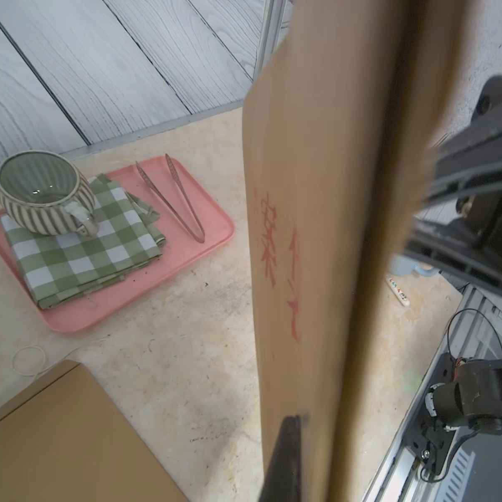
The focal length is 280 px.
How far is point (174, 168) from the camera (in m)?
0.540
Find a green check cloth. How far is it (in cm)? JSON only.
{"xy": [70, 265], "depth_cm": 39.3}
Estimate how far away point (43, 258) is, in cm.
38.4
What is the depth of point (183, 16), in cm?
52.5
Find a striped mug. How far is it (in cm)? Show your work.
Pixel: (45, 194)
Endpoints: (45, 234), (48, 152)
Apparent size = √((48 - 45)² + (234 - 152)²) = 82 px
Physical size ≈ 10.6 cm
Depth = focal length × physical size / apparent size = 280 × 10.6 / 82 = 36.2 cm
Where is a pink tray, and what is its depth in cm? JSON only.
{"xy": [78, 314], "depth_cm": 37.9}
